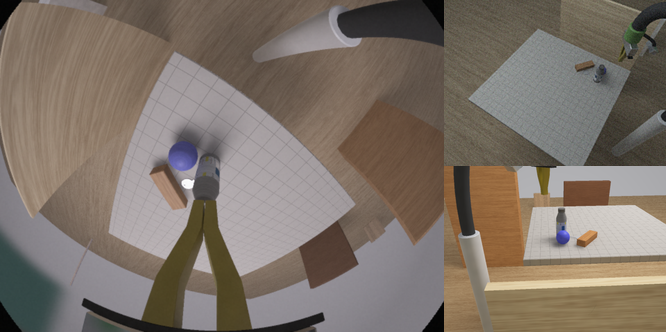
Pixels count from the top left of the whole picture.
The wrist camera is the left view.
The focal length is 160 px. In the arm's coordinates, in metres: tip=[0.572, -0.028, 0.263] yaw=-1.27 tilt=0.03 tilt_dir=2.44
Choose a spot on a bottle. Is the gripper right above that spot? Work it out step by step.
Bottle: pixel (207, 178)
Spot straight below the gripper: (215, 129)
Error right in the picture ≈ -0.010 m
Error up in the picture ≈ -0.051 m
Picture right, in the arm's axes = (cos(yaw), sin(yaw)) = (cos(-1.27), sin(-1.27)) = (0.296, -0.955)
Picture up, in the arm's axes = (-sin(yaw), cos(yaw)) = (0.955, 0.296)
Move = error right × picture right + error up × picture up = -0.010 × (0.296, -0.955) + (-0.051) × (0.955, 0.296) = (-0.052, -0.006) m
Goal = tip + move = (0.572, -0.028) + (-0.052, -0.006) = (0.520, -0.034) m
Length of the move = √((-0.052)² + (-0.006)²) = 0.052 m
Lined up (within 0.02 m)? 0.052 ≥ 0.02, so no
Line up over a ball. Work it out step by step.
Ball: pixel (183, 156)
Spot straight below the gripper: (215, 129)
Error right in the picture ≈ -0.054 m
Error up in the picture ≈ -0.030 m
Picture right, in the arm's axes = (cos(yaw), sin(yaw)) = (cos(-1.27), sin(-1.27)) = (0.296, -0.955)
Picture up, in the arm's axes = (-sin(yaw), cos(yaw)) = (0.955, 0.296)
Move = error right × picture right + error up × picture up = -0.054 × (0.296, -0.955) + (-0.030) × (0.955, 0.296) = (-0.045, 0.043) m
Goal = tip + move = (0.572, -0.028) + (-0.045, 0.043) = (0.527, 0.015) m
Length of the move = √((-0.045)² + 0.043²) = 0.062 m
Lined up already (within 0.02 m)? 0.062 ≥ 0.02, so no
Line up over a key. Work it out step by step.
Key: pixel (187, 183)
Spot straight below the gripper: (215, 129)
Error right in the picture ≈ -0.064 m
Error up in the picture ≈ -0.131 m
Picture right, in the arm's axes = (cos(yaw), sin(yaw)) = (cos(-1.27), sin(-1.27)) = (0.296, -0.955)
Picture up, in the arm's axes = (-sin(yaw), cos(yaw)) = (0.955, 0.296)
Move = error right × picture right + error up × picture up = -0.064 × (0.296, -0.955) + (-0.131) × (0.955, 0.296) = (-0.144, 0.022) m
Goal = tip + move = (0.572, -0.028) + (-0.144, 0.022) = (0.428, -0.006) m
Length of the move = √((-0.144)² + 0.022²) = 0.146 m
Lined up already (within 0.02 m)? 0.146 ≥ 0.02, so no
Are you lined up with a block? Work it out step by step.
Block: pixel (168, 187)
Spot straight below the gripper: (215, 129)
Error right in the picture ≈ -0.102 m
Error up in the picture ≈ -0.123 m
Picture right, in the arm's axes = (cos(yaw), sin(yaw)) = (cos(-1.27), sin(-1.27)) = (0.296, -0.955)
Picture up, in the arm's axes = (-sin(yaw), cos(yaw)) = (0.955, 0.296)
Move = error right × picture right + error up × picture up = -0.102 × (0.296, -0.955) + (-0.123) × (0.955, 0.296) = (-0.148, 0.061) m
Goal = tip + move = (0.572, -0.028) + (-0.148, 0.061) = (0.424, 0.033) m
Length of the move = √((-0.148)² + 0.061²) = 0.160 m
Lined up (within 0.02 m)? 0.160 ≥ 0.02, so no
